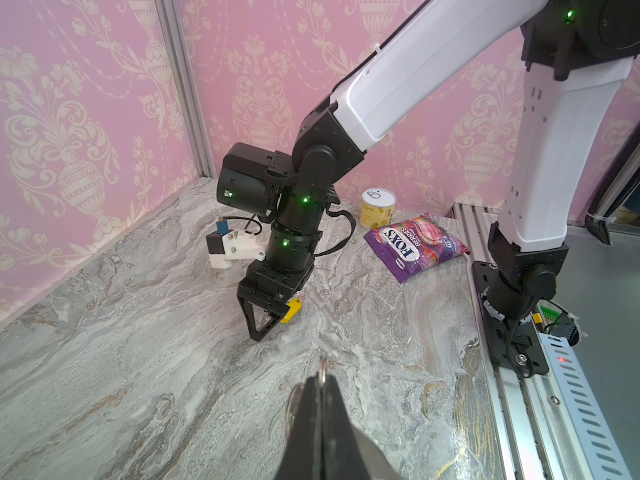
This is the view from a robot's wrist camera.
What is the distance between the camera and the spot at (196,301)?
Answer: The depth is 45.8 centimetres.
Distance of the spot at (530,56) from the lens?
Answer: The spot at (530,56) sits about 25.5 centimetres away.
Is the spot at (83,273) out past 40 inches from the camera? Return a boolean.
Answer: false
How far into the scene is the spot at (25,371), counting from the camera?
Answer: About 37.0 centimetres from the camera.
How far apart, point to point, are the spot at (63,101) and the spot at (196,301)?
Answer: Roughly 39.9 centimetres in a straight line.
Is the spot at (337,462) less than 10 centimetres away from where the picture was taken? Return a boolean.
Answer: true
